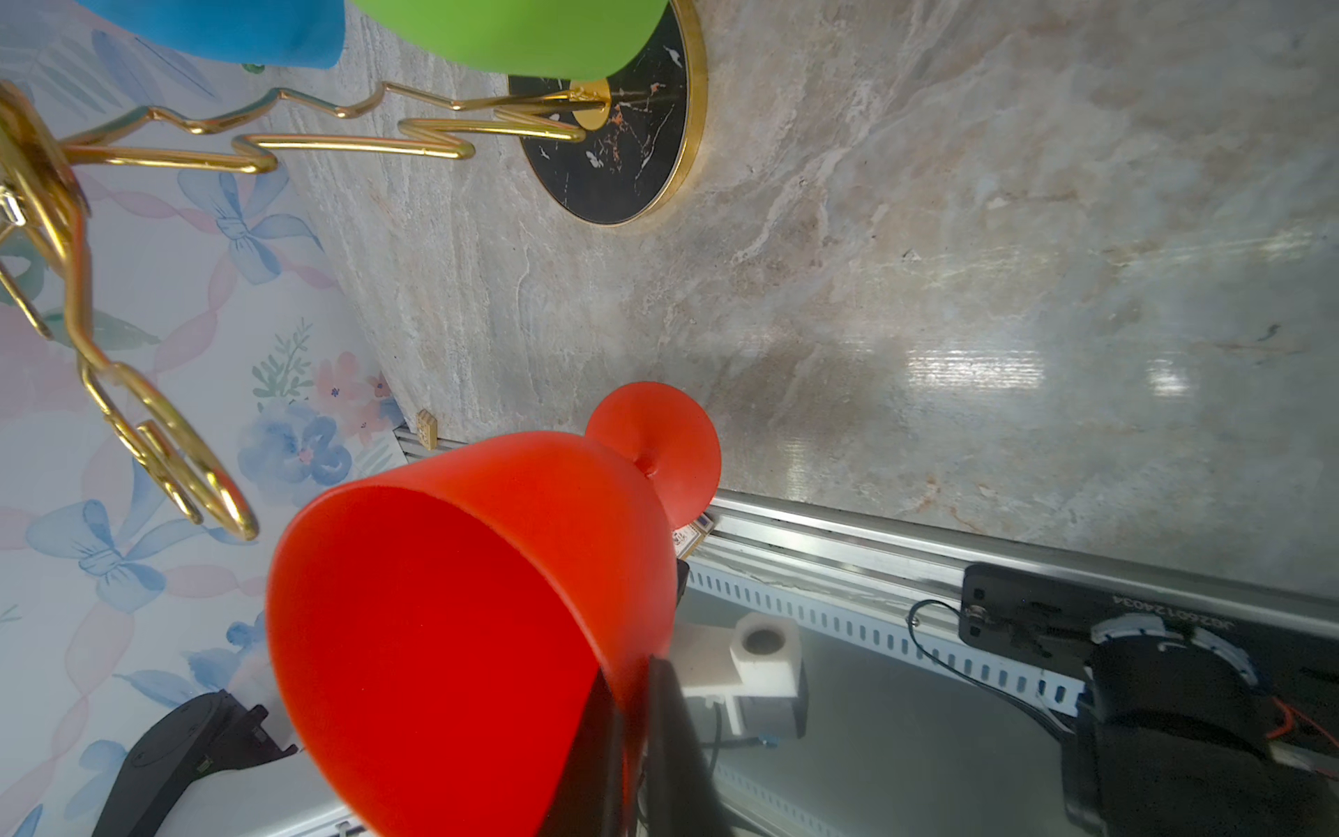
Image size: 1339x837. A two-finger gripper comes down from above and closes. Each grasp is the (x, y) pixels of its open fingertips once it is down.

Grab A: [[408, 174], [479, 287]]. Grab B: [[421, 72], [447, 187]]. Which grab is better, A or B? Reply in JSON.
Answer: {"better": "B", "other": "finger_hits_object"}

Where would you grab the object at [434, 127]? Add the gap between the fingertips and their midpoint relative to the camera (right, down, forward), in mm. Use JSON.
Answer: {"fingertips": [[428, 84], [451, 177]], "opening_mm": 32, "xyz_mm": [-84, -112, 198]}

